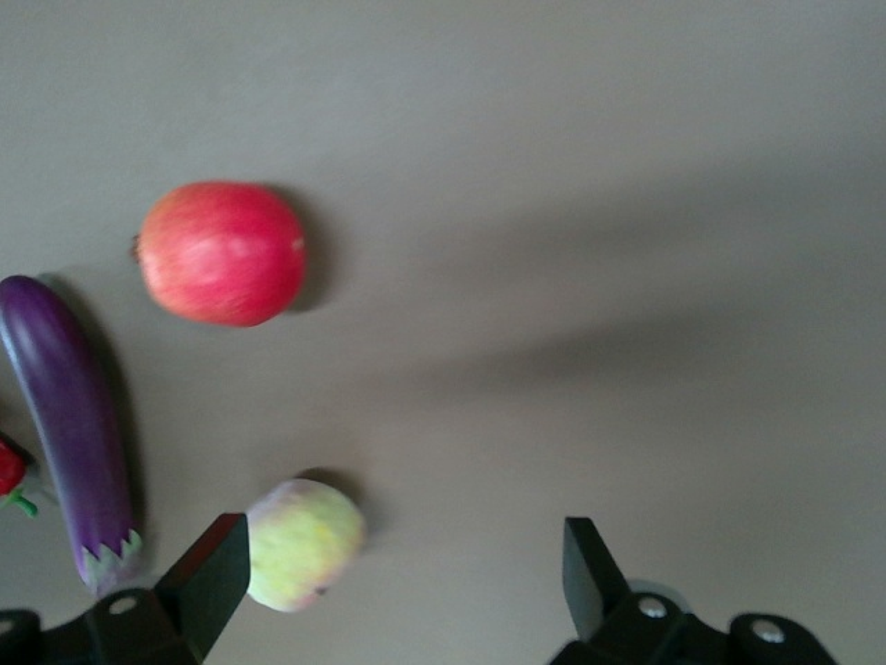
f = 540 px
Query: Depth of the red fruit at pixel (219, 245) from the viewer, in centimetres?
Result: about 24.8 cm
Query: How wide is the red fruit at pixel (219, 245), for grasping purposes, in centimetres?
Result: about 7.8 cm
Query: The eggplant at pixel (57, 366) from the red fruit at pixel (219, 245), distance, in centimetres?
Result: about 15.1 cm
